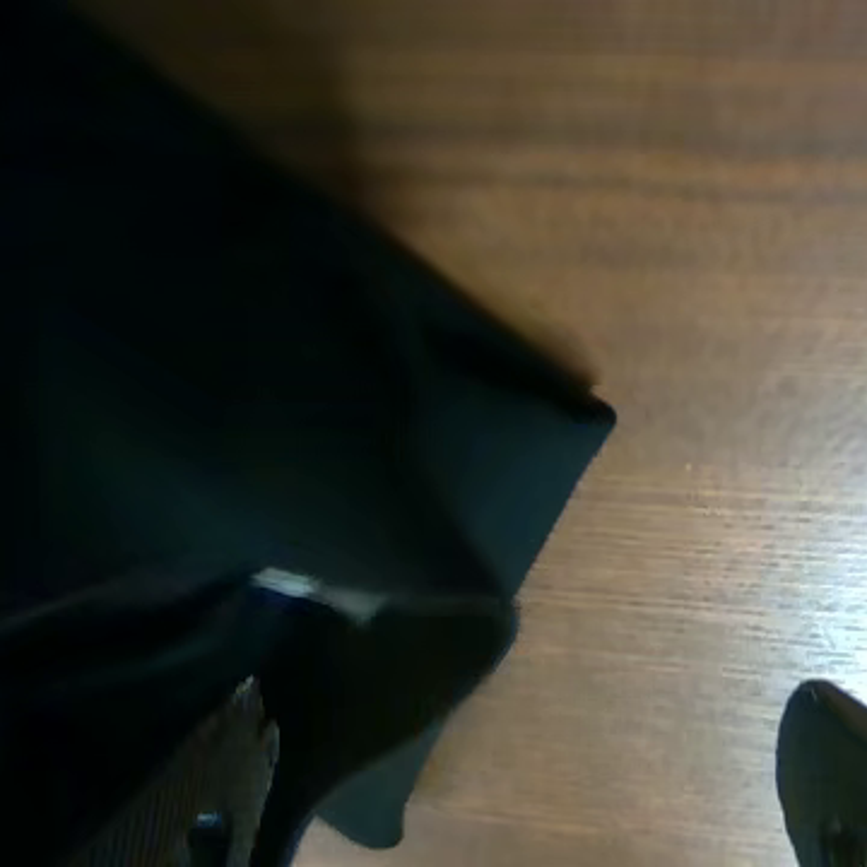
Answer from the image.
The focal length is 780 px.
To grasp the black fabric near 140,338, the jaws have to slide left.
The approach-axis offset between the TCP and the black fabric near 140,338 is 108 millimetres.
